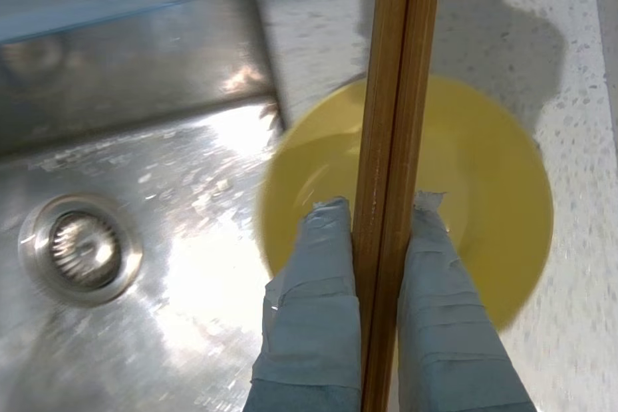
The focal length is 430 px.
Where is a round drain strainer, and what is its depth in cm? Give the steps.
Pixel: (79, 241)
Opposite edges: (48, 202), (115, 296)
Span in the image = sqrt((115 - 48)**2 + (296 - 202)**2) = 115 px
True span ~ 12.0 cm
Distance from the camera = focal length * true span / span in the image = 430 * 12.0 / 115 = 44.9 cm
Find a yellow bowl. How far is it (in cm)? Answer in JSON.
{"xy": [481, 162], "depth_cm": 21.7}
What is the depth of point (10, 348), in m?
0.465
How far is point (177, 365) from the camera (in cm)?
47.1
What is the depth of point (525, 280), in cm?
20.8
